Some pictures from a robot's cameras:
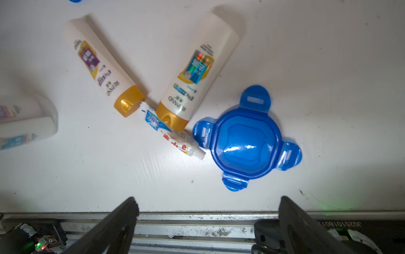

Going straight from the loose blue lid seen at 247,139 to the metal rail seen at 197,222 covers 15 centimeters.
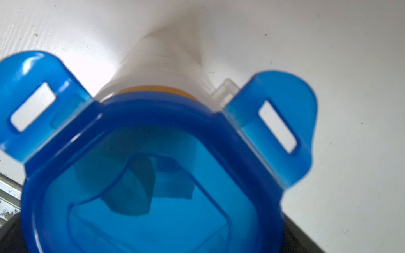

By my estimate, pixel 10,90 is 8 centimeters from the camera.
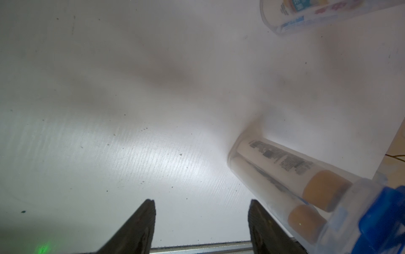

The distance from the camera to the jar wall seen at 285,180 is 14 centimeters.
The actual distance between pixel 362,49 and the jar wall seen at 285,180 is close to 34 centimeters.
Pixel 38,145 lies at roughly 13 centimeters from the camera.
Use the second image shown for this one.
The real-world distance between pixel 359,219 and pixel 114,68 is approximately 27 centimeters.
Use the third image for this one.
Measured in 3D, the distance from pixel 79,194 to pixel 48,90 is 10 centimeters.
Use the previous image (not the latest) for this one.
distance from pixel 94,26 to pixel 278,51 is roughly 15 centimeters
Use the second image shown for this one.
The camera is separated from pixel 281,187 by 10 centimeters.
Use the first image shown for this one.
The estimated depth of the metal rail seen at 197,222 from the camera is 22 centimeters.
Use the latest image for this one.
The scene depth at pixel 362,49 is 29 centimeters.
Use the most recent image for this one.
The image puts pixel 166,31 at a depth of 14 centimeters.
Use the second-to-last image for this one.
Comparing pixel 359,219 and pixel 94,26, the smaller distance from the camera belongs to pixel 94,26.
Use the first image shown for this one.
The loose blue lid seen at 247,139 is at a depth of 17 centimeters.
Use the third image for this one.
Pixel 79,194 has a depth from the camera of 15 centimeters.
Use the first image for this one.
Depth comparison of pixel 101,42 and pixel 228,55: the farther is pixel 101,42.
